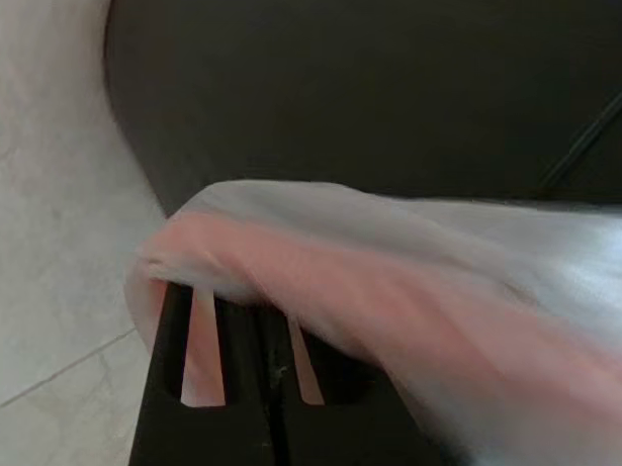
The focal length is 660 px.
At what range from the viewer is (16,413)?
14.90 inches

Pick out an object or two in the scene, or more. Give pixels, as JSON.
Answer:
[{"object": "bin wall", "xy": [393, 35]}]

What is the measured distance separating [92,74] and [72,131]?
1.25 inches

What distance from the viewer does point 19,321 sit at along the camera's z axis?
13.95 inches

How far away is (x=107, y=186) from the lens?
1.145ft

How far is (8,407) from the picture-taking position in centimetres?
37.4

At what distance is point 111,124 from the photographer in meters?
0.336

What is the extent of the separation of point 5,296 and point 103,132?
10.8 centimetres

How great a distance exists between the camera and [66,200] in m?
0.339

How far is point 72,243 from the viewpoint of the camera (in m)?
0.351

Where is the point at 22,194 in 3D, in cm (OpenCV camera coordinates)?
(-15.2, -2.1, 32.5)

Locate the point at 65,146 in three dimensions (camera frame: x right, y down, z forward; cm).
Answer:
(-12.8, -4.6, 32.6)

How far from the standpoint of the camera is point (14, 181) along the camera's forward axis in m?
0.320
